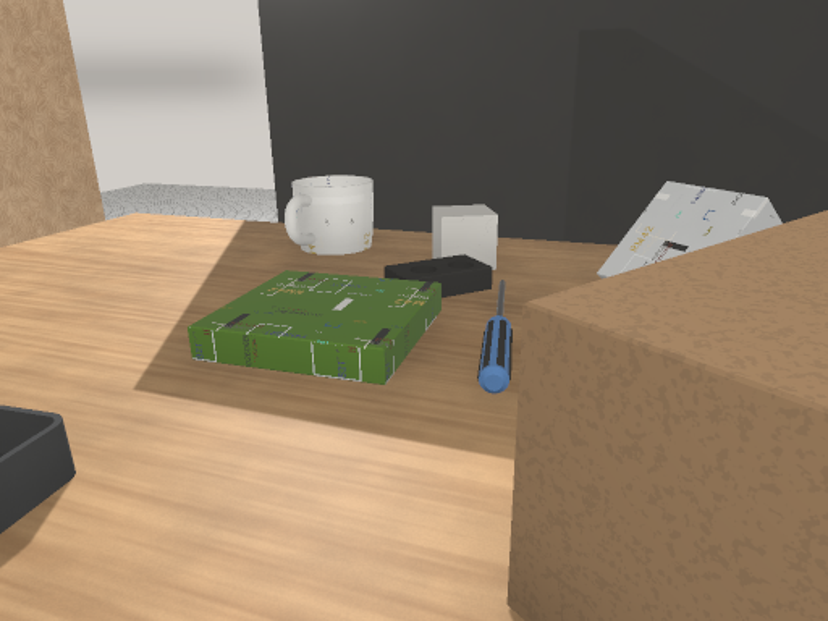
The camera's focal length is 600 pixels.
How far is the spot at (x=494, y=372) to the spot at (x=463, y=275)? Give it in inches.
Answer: 6 inches
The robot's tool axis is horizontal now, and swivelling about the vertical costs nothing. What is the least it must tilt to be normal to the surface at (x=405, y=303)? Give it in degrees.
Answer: 90°
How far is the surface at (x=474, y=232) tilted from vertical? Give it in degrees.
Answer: 0°
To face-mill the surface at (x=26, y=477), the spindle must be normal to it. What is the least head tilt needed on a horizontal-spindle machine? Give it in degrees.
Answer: 0°
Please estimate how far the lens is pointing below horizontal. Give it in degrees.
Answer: 20°
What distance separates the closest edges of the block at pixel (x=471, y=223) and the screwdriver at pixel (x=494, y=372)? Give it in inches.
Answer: 2 inches
